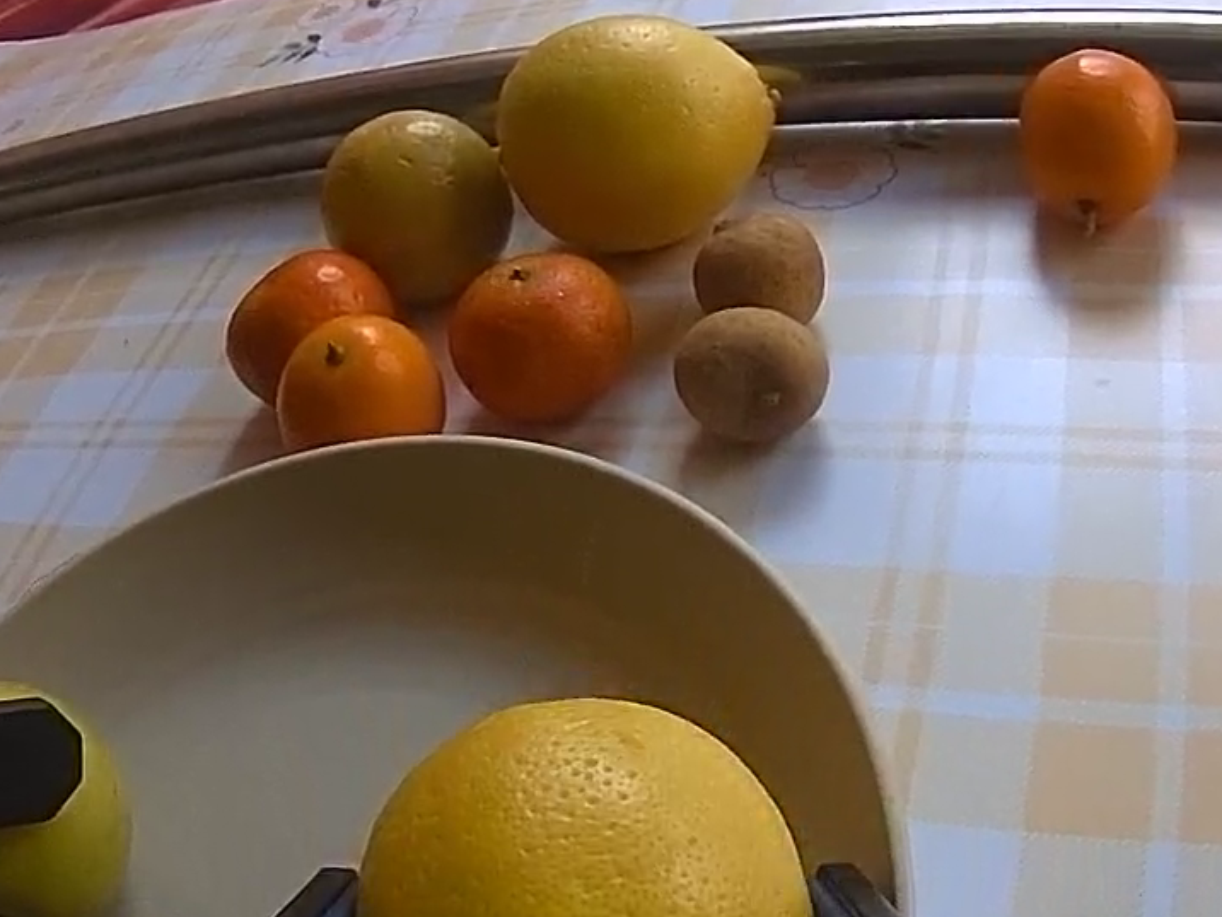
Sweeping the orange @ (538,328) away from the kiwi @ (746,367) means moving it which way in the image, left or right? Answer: Left
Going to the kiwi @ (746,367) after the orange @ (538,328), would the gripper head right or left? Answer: Right
